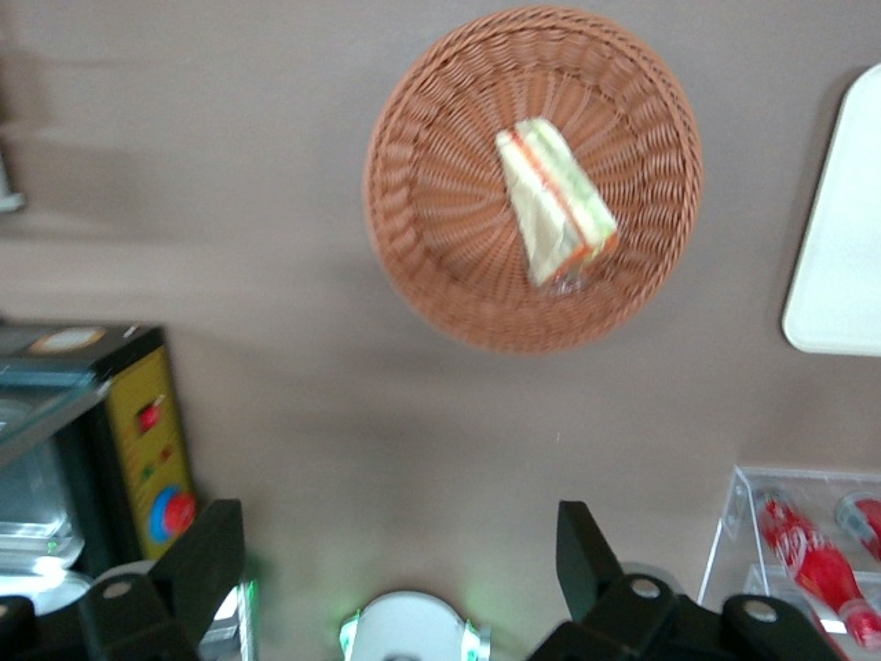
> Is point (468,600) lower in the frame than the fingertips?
yes
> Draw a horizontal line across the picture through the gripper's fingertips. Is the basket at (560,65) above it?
yes
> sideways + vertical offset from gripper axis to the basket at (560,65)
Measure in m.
right by 0.117 metres / up by 0.238 metres
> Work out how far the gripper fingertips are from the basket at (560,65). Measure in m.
0.438 metres
